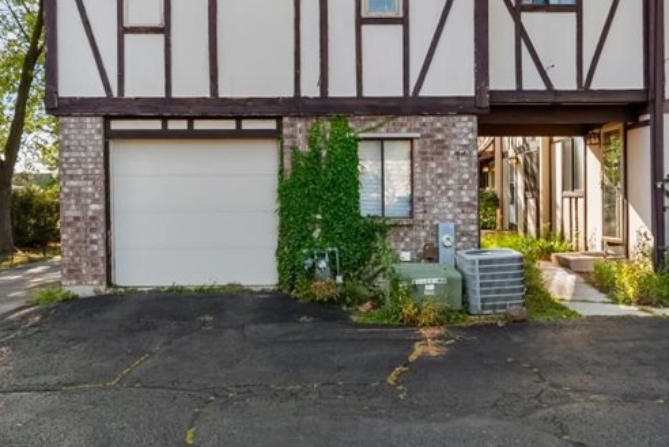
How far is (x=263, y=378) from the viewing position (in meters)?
6.66

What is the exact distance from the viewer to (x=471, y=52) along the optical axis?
10.9 m

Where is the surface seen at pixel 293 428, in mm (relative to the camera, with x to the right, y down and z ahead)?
(-327, 1626, 5338)

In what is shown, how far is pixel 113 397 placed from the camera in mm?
6170

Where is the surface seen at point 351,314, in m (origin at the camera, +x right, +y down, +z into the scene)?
(0.25, 1.26, 9.33)

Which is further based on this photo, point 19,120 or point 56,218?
point 56,218

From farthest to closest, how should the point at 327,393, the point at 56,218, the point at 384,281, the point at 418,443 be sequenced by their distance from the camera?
the point at 56,218, the point at 384,281, the point at 327,393, the point at 418,443

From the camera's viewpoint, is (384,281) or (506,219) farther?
(506,219)

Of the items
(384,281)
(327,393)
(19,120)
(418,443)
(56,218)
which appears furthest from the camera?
(56,218)

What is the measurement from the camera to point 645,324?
8.79 m

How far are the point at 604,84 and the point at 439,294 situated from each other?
5.35 meters

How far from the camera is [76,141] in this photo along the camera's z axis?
1085 cm

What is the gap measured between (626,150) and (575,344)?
6.24m

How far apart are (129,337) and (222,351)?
1417 mm

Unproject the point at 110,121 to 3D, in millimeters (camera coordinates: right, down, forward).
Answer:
(-3803, -1778, 10956)

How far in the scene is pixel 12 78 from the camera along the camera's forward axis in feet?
61.7

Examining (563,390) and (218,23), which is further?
(218,23)

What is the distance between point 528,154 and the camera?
1869 centimetres

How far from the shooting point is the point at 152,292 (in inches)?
432

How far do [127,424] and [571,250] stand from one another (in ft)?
38.4

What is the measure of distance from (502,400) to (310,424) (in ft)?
5.86

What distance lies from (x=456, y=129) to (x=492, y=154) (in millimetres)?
12223

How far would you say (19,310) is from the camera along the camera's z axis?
9.97 meters
